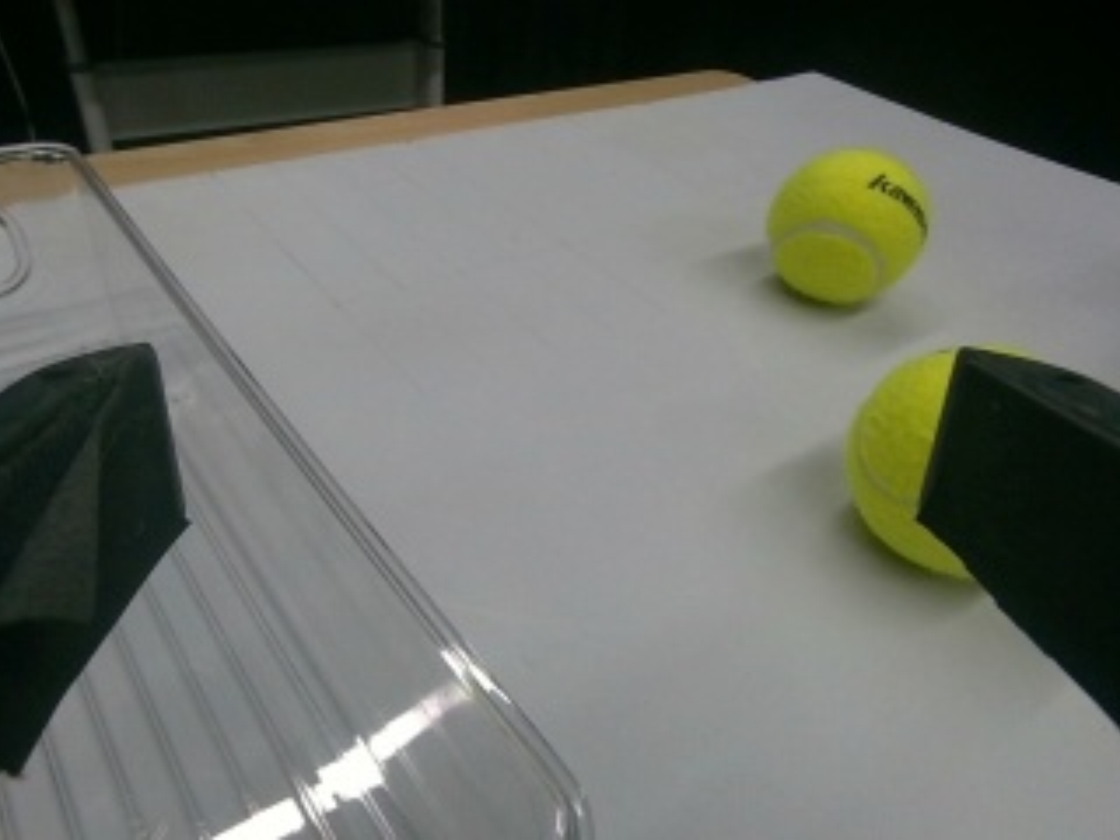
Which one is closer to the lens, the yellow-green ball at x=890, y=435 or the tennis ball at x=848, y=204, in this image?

yellow-green ball

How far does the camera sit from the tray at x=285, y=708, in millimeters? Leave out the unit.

178

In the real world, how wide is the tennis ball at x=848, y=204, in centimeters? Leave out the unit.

6.4

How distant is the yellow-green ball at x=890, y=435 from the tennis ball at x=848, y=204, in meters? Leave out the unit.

0.143

